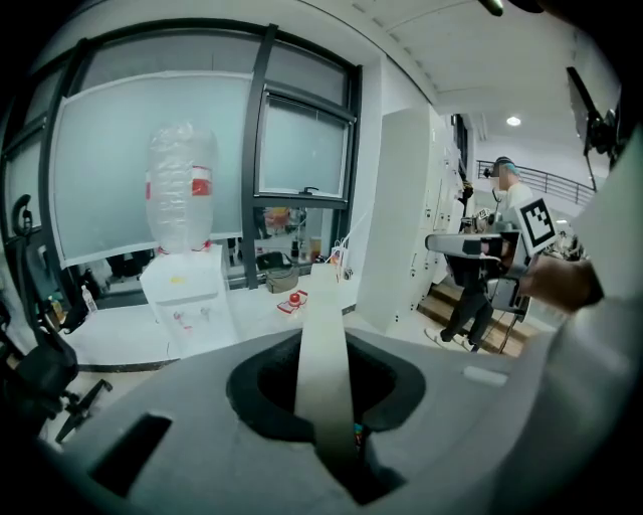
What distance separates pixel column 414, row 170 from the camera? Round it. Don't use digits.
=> Eighty-five centimetres.
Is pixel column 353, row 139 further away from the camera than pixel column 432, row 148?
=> Yes.
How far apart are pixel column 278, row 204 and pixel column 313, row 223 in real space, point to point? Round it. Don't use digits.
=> Fifty-three centimetres.
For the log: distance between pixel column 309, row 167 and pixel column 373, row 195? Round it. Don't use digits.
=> Fifty-eight centimetres.
